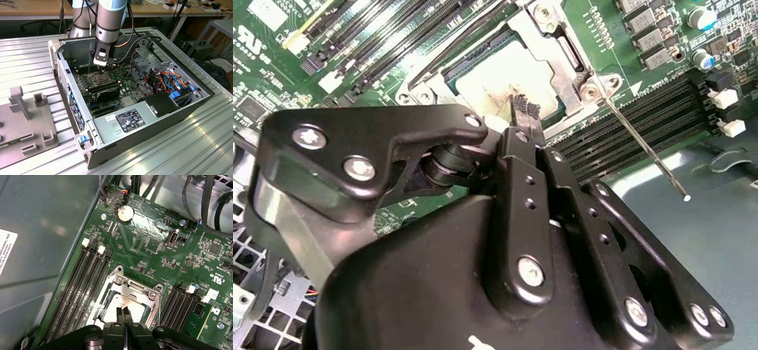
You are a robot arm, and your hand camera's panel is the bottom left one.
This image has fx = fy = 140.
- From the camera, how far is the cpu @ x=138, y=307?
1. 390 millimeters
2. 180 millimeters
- 2
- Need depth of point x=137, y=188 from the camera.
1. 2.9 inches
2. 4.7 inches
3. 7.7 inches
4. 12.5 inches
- 3
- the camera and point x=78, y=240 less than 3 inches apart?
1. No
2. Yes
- 1
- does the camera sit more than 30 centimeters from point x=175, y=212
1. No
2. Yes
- 1
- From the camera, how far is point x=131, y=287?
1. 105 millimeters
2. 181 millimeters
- 2
